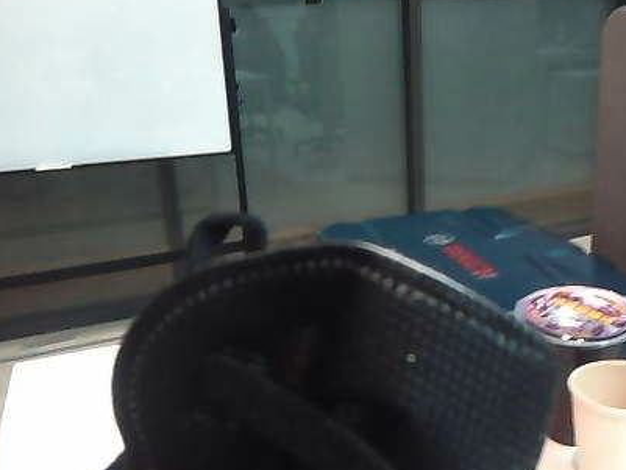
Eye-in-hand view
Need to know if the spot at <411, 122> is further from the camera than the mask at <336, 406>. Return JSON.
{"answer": true}
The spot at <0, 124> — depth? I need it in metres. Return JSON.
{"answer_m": 2.10}
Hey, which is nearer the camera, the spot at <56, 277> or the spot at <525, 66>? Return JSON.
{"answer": "spot at <56, 277>"}
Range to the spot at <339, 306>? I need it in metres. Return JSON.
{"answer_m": 0.09}
